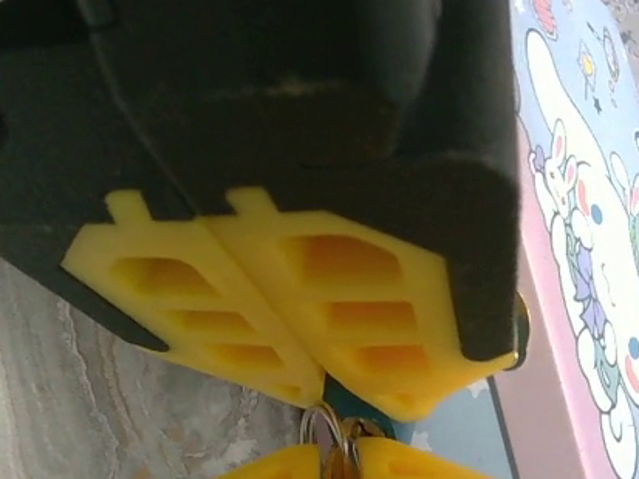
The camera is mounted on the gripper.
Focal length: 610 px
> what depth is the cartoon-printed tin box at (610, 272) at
15.6 centimetres
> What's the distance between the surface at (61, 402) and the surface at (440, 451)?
8.2 centimetres
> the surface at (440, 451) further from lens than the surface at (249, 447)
No
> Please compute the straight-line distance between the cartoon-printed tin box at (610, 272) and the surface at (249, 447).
10.6 centimetres
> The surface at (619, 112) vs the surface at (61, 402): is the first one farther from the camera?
Yes
